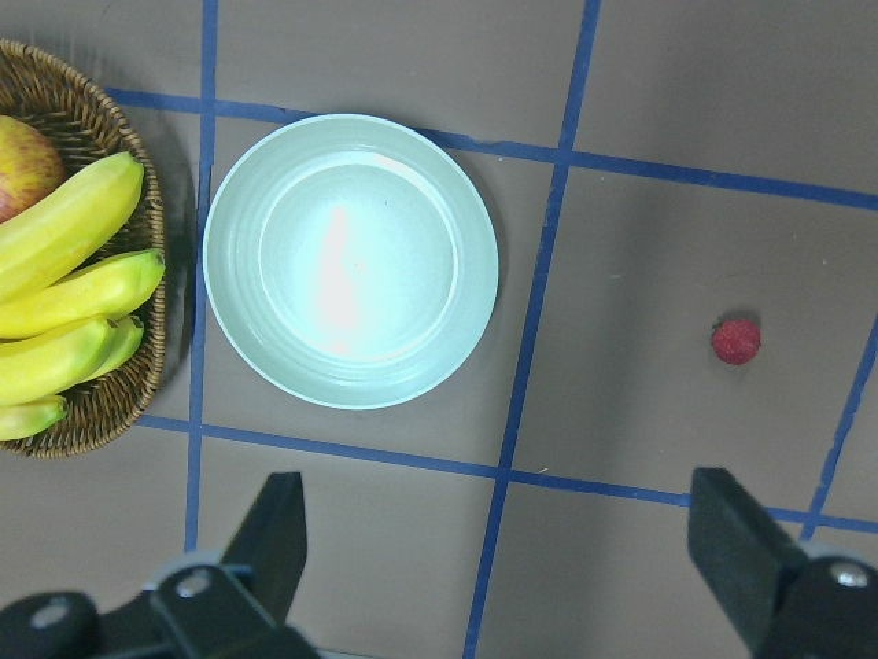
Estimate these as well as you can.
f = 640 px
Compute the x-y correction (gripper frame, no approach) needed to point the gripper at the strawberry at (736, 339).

You'd move 0.173 m right and 0.025 m down.

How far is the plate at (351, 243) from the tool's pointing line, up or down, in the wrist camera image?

Approximately 0.036 m up.

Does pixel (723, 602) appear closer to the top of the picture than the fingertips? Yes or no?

No.

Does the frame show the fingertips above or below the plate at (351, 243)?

In the frame, the fingertips are below the plate at (351, 243).

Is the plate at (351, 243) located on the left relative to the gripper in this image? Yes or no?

yes

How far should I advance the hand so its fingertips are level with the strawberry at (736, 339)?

0.273 m forward.

